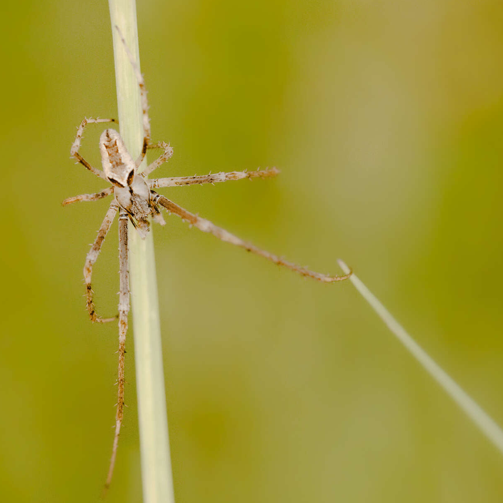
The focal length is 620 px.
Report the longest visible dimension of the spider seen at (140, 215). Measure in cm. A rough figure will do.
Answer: Roughly 3 cm at its longest.
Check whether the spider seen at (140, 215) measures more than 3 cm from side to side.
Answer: no
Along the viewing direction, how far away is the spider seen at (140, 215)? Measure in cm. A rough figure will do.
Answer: Maybe 4 cm.
